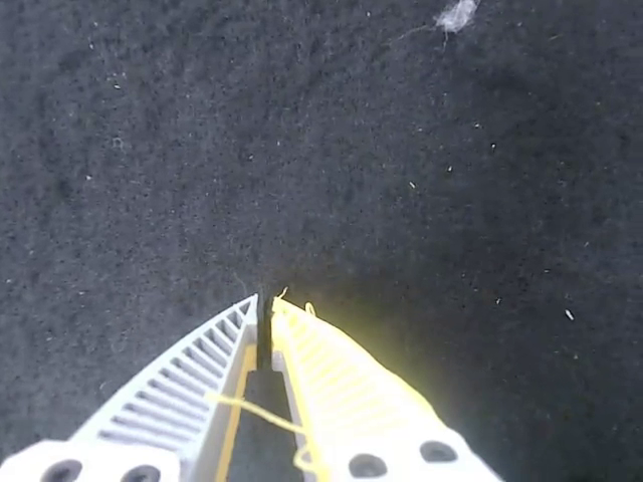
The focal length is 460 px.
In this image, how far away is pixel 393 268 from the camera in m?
0.14

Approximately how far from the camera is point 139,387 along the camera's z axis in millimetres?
91

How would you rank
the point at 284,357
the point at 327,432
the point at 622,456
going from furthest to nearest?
1. the point at 622,456
2. the point at 284,357
3. the point at 327,432

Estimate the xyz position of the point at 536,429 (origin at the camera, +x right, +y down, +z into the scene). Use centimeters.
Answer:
(6.6, 5.7, 13.4)

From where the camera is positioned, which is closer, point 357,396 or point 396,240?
point 357,396

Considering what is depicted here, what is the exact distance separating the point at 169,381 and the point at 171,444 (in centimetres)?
1.7

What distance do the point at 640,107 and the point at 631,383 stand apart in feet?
0.27

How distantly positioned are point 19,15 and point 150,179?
7.1 cm

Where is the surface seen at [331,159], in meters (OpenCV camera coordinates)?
(0.006, -0.024, 0.142)

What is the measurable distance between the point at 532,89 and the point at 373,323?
0.09m

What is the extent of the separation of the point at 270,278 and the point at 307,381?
48 mm

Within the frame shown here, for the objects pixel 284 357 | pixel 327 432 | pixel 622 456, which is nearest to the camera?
pixel 327 432

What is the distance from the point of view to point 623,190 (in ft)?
0.46

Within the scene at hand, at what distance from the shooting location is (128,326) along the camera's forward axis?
0.14m

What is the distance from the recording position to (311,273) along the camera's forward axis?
0.14m

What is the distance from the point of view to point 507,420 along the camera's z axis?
0.442 feet

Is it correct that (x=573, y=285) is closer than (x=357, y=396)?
No

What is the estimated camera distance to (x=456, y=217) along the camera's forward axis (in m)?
0.14

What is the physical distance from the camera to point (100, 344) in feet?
0.45

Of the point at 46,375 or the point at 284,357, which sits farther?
the point at 46,375

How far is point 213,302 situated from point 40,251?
5.6cm

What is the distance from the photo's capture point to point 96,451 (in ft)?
0.24

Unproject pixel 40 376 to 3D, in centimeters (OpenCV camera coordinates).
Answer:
(-8.2, 4.3, 13.8)
